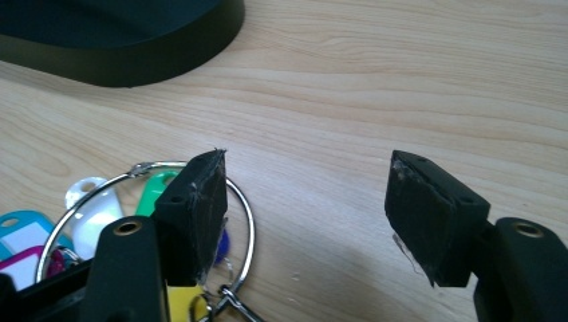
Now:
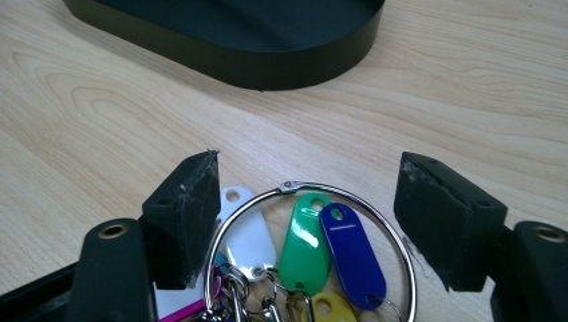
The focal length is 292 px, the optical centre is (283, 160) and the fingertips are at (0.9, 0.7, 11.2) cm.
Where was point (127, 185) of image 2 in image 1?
out of view
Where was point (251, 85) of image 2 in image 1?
[119, 83]
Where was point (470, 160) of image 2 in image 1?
[319, 118]
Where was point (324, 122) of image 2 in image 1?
[187, 106]
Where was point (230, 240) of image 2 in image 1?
[79, 225]
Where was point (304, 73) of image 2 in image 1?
[170, 63]
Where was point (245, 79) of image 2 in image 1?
[113, 79]
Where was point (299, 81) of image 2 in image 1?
[166, 72]
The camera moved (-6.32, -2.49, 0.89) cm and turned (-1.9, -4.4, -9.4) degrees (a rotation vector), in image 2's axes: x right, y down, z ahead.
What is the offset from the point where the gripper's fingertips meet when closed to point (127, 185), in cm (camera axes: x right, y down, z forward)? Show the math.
In image 1: out of view, so can't triangulate
Estimated depth ≈ 15.7 cm
Right of the camera = (x − centre x) × depth ÷ focal length = (127 − 283) × 15.7 ÷ 292 = -8.4 cm
Down from the camera = (y − centre y) × depth ÷ focal length = (185 − 160) × 15.7 ÷ 292 = 1.3 cm
Offset = (right, down, depth) − fingertips = (-8.4, 1.3, 15.7) − (0.9, 0.7, 11.2) = (-9.3, 0.6, 4.5) cm
Between the fingers? no
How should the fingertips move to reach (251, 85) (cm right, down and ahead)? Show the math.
In image 1: (119, 83)
Lens distortion: small
Corrected for the turn = (119, 83) rotated by (1.9, 4.4, 9.4) degrees = (161, 52)
Disparity in x = 161 − 251 = -90 px
Pixels from centre = 161 − 283 = -122 px
Depth = (focal length × move right − pixels from centre × move ahead) ÷ disparity = (292 × (-6.32) − (-122) × 0.89) ÷ (-90) = (-1845.44 − (-108.58)) ÷ (-90) = -1736.86 ÷ (-90) = 19.3 cm
Right of the camera = (x − centre x) × depth ÷ focal length = (251 − 283) × 19.3 ÷ 292 = -2.1 cm
Down from the camera = (y − centre y) × depth ÷ focal length = (85 − 160) × 19.3 ÷ 292 = -5.0 cm
Offset = (right, down, depth) − fingertips = (-2.1, -5.0, 19.3) − (0.9, 0.7, 11.2) = (-3.0, -5.7, 8.1) cm
Between the fingers? no
